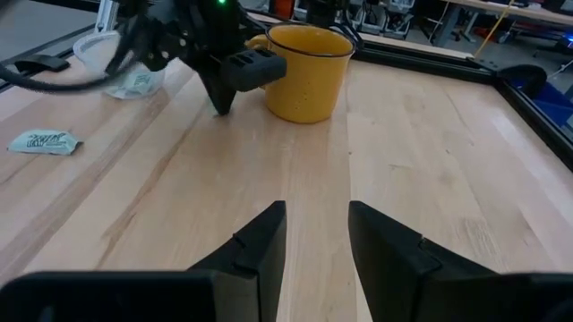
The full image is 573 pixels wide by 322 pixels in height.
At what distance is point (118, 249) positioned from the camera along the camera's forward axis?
0.719 feet

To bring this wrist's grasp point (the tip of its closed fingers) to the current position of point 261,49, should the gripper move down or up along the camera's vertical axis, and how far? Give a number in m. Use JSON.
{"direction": "up", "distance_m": 0.126}

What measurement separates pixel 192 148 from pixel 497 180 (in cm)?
35.5

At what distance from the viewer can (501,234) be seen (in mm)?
280

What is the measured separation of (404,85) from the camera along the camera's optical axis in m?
0.510

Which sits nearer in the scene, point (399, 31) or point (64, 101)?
point (64, 101)

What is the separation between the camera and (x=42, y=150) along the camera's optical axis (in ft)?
0.921

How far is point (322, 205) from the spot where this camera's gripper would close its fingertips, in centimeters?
17.3

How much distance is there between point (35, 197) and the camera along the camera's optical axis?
0.243 m

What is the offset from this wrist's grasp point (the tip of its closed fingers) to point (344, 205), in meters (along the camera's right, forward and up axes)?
(0.045, 0.174, -0.022)

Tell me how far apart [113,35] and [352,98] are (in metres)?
0.341

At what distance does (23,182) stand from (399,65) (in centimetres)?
58.3

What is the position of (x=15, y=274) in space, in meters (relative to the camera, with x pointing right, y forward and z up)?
(-0.185, 0.197, -0.075)

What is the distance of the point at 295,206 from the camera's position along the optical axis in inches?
10.80

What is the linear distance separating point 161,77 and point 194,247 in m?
0.263

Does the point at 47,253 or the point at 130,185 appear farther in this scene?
the point at 130,185

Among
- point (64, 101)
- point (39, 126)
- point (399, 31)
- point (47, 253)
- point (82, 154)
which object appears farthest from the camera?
point (399, 31)

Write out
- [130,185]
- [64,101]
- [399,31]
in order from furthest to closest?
[399,31], [64,101], [130,185]

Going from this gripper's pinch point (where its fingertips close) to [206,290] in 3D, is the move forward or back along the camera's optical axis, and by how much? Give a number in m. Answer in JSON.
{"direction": "back", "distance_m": 0.073}

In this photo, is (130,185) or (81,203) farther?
(130,185)

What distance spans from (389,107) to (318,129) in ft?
0.457

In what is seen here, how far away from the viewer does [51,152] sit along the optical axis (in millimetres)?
281

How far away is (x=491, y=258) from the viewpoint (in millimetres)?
258

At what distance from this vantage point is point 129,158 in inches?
11.47

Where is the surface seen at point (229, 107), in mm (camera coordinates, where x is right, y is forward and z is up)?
(-71, 361, 70)

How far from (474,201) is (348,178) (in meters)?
0.137

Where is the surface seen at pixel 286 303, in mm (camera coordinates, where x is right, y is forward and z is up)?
(0, 206, -99)
